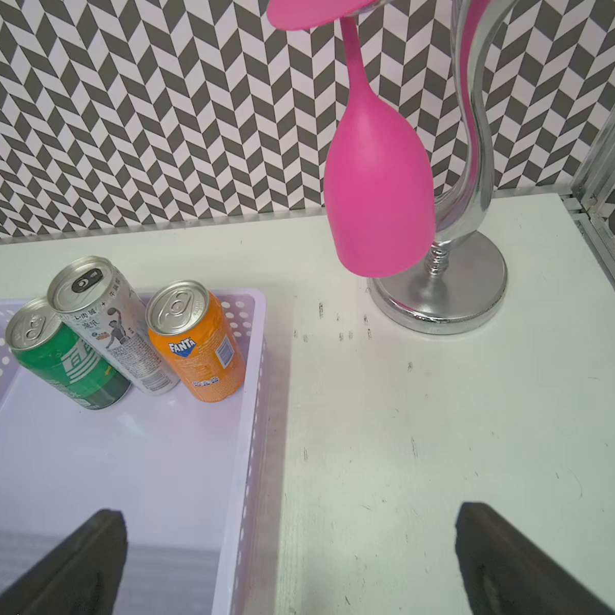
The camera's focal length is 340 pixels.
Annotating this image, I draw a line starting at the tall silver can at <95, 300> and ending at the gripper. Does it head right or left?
right
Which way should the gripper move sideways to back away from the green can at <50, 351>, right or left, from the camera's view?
right
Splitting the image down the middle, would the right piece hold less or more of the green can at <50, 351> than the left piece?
less
